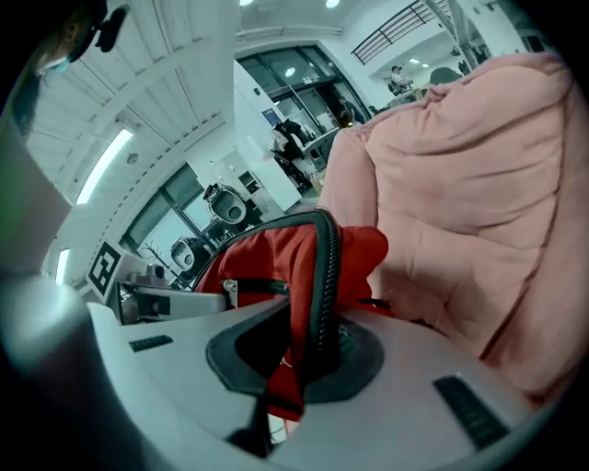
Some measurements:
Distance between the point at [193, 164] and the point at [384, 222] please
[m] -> 3.37 m
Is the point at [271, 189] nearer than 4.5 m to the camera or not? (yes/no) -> Yes
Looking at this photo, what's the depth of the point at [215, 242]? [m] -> 2.95 m
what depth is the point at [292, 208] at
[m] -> 2.76 m
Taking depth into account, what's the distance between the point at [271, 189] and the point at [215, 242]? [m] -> 1.82 m
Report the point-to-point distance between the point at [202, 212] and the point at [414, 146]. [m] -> 3.54 m
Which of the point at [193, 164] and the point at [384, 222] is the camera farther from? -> The point at [193, 164]
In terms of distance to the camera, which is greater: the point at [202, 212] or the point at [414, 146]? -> The point at [202, 212]
